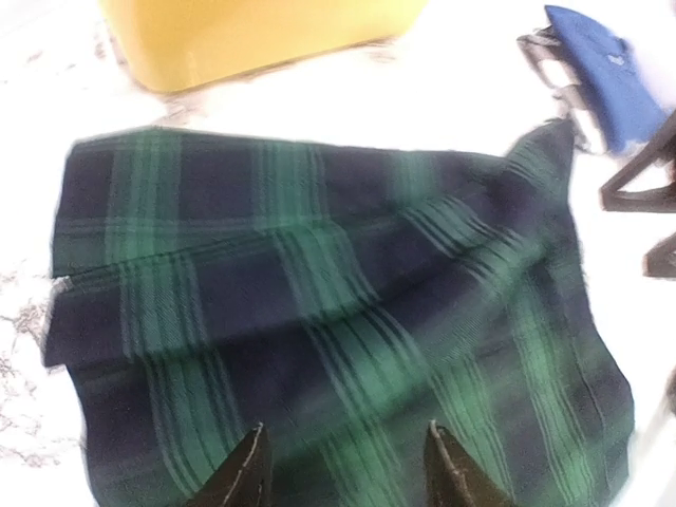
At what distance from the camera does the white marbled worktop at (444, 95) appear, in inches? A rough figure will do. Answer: Depth: 12 inches.
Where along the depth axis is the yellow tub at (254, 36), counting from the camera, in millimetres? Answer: It's 205 millimetres away.
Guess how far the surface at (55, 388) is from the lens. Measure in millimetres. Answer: Roughly 165 millimetres from the viewpoint.
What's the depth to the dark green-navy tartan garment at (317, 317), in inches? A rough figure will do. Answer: The camera is 6 inches from the dark green-navy tartan garment at (317, 317).
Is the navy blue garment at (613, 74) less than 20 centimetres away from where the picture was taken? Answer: no
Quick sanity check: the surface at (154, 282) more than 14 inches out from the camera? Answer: no
